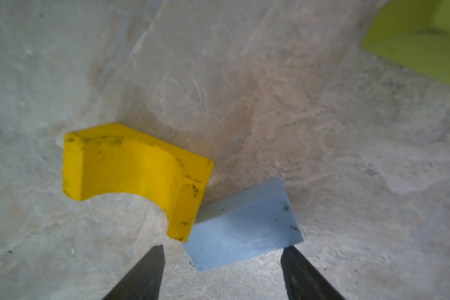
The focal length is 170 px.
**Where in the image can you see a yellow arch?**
(x=132, y=171)

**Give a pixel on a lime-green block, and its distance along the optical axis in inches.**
(x=428, y=41), 2 inches

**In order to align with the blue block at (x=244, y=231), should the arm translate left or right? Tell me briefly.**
The lateral correction needed for the blue block at (x=244, y=231) is to the right.

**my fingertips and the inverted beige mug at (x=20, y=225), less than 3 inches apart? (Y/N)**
This image doesn't seem to have an inverted beige mug in it.

